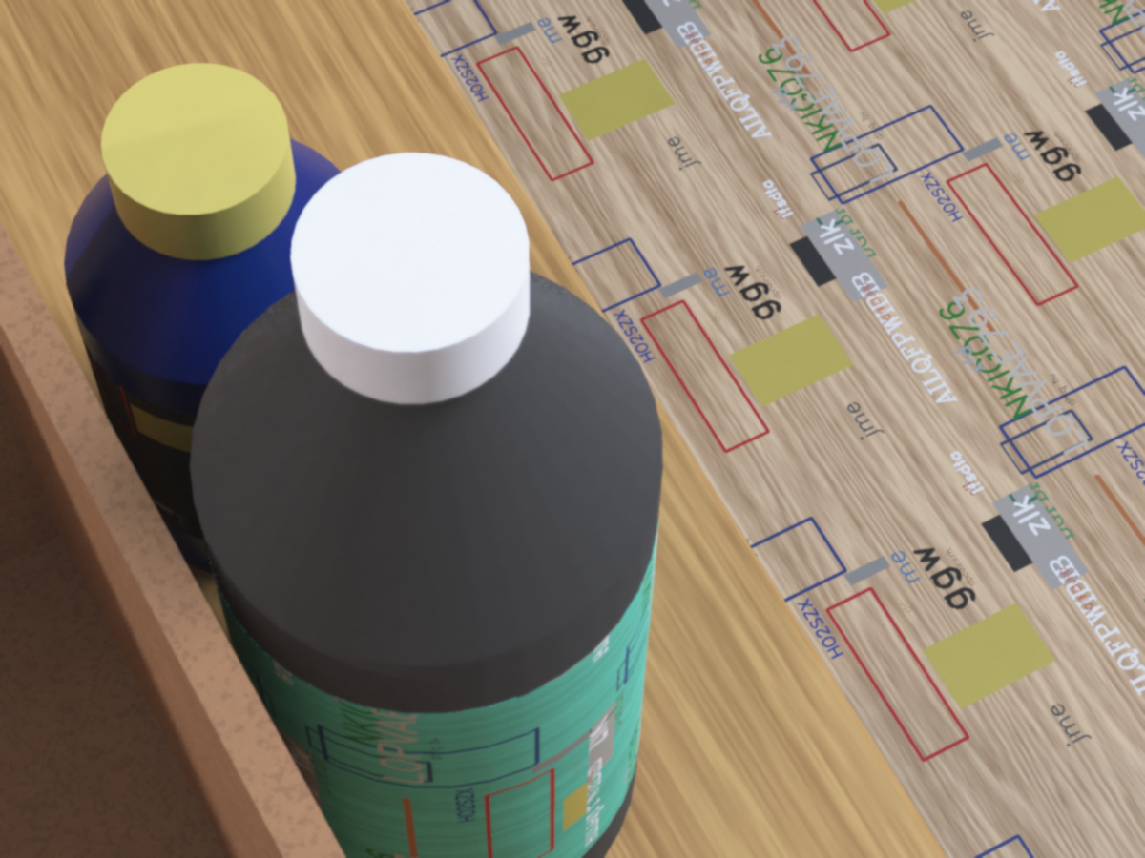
**How far off is the bottle near (437, 524) from whoever took this picture (m)? Tell me briefly.**
About 0.330 m.

**What depth does the camera see pixel (657, 424) at (m)? Answer in a sentence.**
It's 0.359 m away.

**If you measured straight from the bottle near (437, 524) to pixel (178, 733) with a ruler, what would you get (m)? Tell me briefly.**
approx 0.106 m

**which of pixel (178, 733) and pixel (1080, 346) does the camera see from farther away
Tell me briefly.**
pixel (1080, 346)

